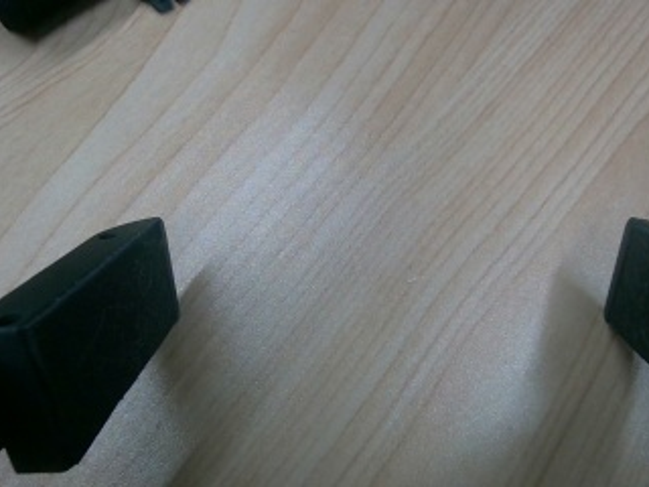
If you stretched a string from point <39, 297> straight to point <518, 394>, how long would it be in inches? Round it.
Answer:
3
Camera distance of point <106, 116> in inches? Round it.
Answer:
5
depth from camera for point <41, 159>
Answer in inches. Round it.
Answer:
5
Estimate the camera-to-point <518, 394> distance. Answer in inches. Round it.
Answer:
3
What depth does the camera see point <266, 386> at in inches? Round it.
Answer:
4
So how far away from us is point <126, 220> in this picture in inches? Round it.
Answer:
4
